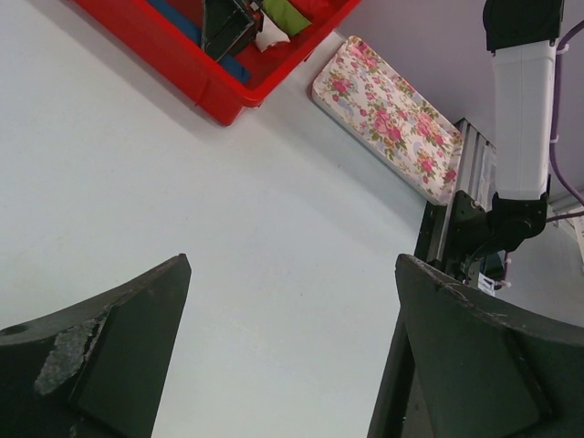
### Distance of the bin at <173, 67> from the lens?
The depth is 40.0 cm.

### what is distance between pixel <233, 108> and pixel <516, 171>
Around 35.6 cm.

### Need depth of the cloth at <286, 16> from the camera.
55.1 cm.

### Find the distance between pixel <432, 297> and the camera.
Around 10.9 cm.

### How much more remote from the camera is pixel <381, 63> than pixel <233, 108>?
Pixel <381, 63> is 25.9 cm farther back.

